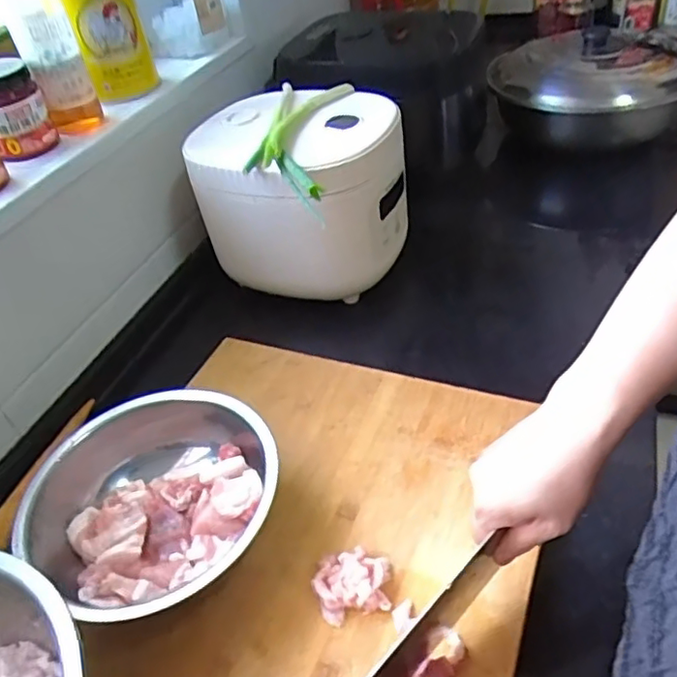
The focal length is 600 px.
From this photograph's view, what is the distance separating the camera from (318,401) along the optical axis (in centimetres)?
60.6

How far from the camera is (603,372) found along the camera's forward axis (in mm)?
356

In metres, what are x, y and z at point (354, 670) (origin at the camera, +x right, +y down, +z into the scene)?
(0.011, 0.229, 0.418)

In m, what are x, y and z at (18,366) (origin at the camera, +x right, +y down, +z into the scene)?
(-0.322, 0.028, 0.614)

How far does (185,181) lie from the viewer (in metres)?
0.750

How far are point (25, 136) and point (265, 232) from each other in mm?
260

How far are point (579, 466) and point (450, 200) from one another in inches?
25.01

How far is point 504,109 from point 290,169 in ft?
1.927

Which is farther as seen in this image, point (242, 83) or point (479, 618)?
point (242, 83)

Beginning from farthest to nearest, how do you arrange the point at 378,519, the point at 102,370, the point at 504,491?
the point at 102,370, the point at 378,519, the point at 504,491

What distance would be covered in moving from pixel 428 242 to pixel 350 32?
334 millimetres

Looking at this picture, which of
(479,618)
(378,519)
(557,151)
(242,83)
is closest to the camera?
(479,618)

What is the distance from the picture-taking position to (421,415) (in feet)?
1.901

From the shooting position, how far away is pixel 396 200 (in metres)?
0.683

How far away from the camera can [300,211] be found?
2.063 ft

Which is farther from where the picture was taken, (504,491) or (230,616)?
(230,616)

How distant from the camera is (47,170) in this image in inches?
23.48

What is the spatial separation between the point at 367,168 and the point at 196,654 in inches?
18.05

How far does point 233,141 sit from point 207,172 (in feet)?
0.163

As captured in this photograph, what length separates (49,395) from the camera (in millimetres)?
643

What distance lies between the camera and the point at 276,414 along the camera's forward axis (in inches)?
23.52

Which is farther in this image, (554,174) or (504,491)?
(554,174)

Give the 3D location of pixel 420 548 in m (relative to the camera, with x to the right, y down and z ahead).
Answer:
(0.065, 0.166, 0.477)
